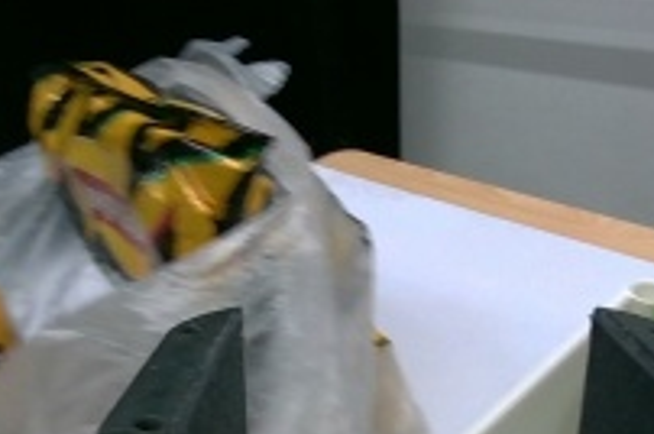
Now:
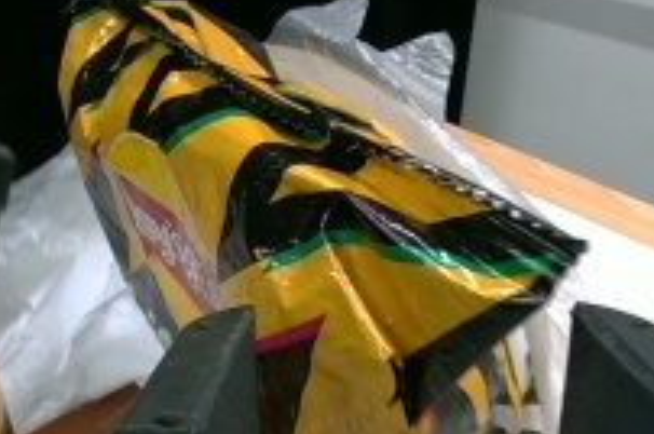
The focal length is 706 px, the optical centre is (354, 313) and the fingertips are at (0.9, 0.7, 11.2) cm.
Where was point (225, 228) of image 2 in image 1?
[132, 177]
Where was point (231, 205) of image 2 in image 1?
[133, 162]
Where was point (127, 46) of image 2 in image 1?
[68, 90]
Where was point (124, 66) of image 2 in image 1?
[67, 102]
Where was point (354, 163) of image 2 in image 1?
[182, 124]
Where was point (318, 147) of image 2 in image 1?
[169, 121]
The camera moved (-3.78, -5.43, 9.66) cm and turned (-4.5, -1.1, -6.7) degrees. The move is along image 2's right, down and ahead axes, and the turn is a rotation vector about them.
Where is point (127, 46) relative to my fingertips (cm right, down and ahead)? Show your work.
Match in image 1: (68, 90)
Lens distortion: small
Without the rotation = (68, 90) rotated by (4.5, 1.1, 6.7) degrees = (107, -3)
Parallax in y = -3 - 46 = -49 px
Pixels from centre = -3 - 313 = -316 px
Depth = (focal length * move down - pixels from centre * move ahead) / parallax = (706 * (-5.43) - (-316) * 9.66) / (-49) = (-3833.58 - (-3052.56)) / (-49) = -781.02 / (-49) = 15.9 cm
Right of the camera = (x - centre x) * depth / focal length = (127 - 354) * 15.9 / 706 = -5.1 cm
Down from the camera = (y - centre y) * depth / focal length = (46 - 313) * 15.9 / 706 = -6.0 cm
From the fingertips = (right, down, depth) - fingertips = (-5.1, -6.0, 15.9) - (0.9, 0.7, 11.2) = (-6.0, -6.7, 4.7) cm
Is that point where the fingertips would close? no
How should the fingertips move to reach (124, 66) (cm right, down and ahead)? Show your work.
Match in image 1: (67, 102)
Lens distortion: small
Without the rotation = (67, 102) rotated by (4.5, 1.1, 6.7) degrees = (105, 10)
Parallax in y = 10 - 66 = -56 px
Pixels from centre = 10 - 313 = -303 px
Depth = (focal length * move down - pixels from centre * move ahead) / parallax = (706 * (-5.43) - (-303) * 9.66) / (-56) = (-3833.58 - (-2926.98)) / (-56) = -906.6 / (-56) = 16.2 cm
Right of the camera = (x - centre x) * depth / focal length = (124 - 354) * 16.2 / 706 = -5.3 cm
Down from the camera = (y - centre y) * depth / focal length = (66 - 313) * 16.2 / 706 = -5.7 cm
From the fingertips = (right, down, depth) - fingertips = (-5.3, -5.7, 16.2) - (0.9, 0.7, 11.2) = (-6.2, -6.4, 5.0) cm
Is that point where the fingertips would close? no
